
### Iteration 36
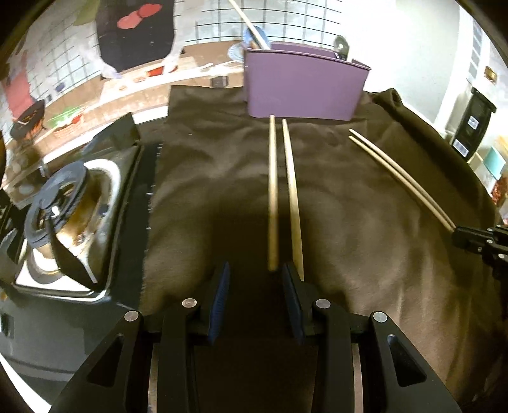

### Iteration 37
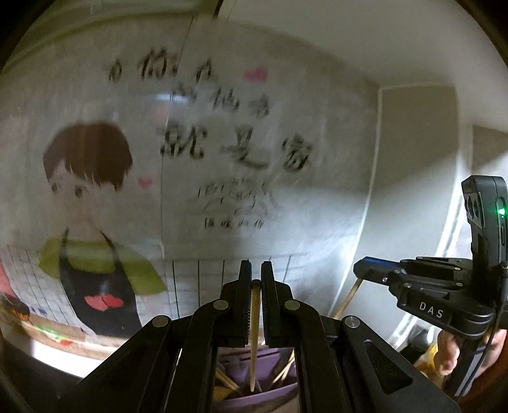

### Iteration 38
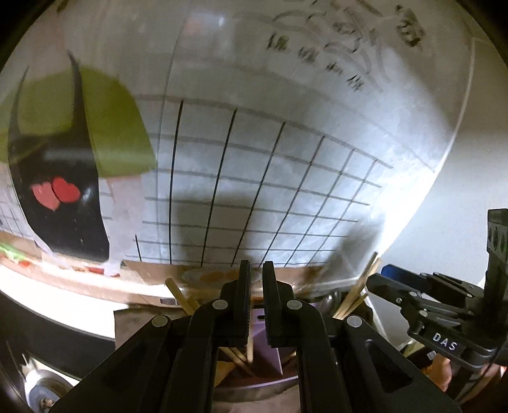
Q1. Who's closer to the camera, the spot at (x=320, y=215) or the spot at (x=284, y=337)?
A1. The spot at (x=284, y=337)

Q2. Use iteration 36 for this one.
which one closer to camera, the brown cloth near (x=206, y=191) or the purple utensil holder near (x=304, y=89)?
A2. The brown cloth

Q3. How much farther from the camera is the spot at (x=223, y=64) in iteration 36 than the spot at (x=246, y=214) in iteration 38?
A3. 3in

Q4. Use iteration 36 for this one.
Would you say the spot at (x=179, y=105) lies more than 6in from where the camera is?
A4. Yes

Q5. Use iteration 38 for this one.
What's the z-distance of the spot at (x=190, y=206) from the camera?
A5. 7in

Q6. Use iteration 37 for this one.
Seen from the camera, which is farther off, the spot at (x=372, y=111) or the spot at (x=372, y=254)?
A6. The spot at (x=372, y=254)

